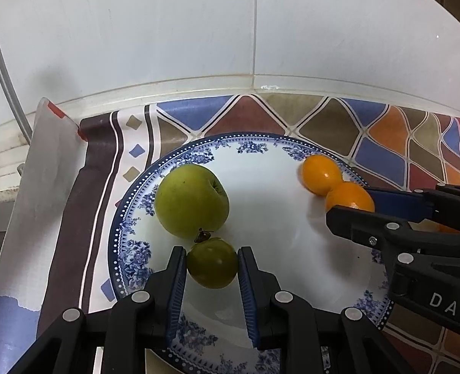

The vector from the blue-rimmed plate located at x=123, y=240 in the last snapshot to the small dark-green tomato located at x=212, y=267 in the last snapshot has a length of 7 cm.
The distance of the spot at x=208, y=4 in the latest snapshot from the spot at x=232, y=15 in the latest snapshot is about 3 cm.
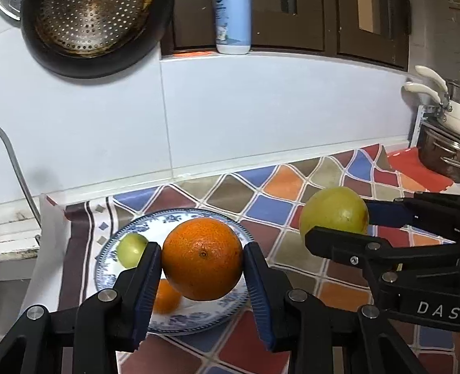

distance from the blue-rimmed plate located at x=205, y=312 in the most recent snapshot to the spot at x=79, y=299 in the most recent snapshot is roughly 16 cm
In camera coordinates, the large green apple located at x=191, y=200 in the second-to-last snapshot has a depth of 14 cm.
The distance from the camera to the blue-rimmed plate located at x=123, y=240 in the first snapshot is 14 cm.
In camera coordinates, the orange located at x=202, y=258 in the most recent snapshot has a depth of 10 cm.
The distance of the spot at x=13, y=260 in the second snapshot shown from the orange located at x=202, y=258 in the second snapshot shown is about 43 cm.
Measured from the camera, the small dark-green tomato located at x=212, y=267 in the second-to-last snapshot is 11 cm away.
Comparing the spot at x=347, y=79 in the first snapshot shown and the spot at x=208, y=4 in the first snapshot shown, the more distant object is the spot at x=347, y=79 in the first snapshot shown.
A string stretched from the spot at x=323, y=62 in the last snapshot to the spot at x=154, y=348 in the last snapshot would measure 53 cm.
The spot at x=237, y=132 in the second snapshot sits 43 cm from the camera.
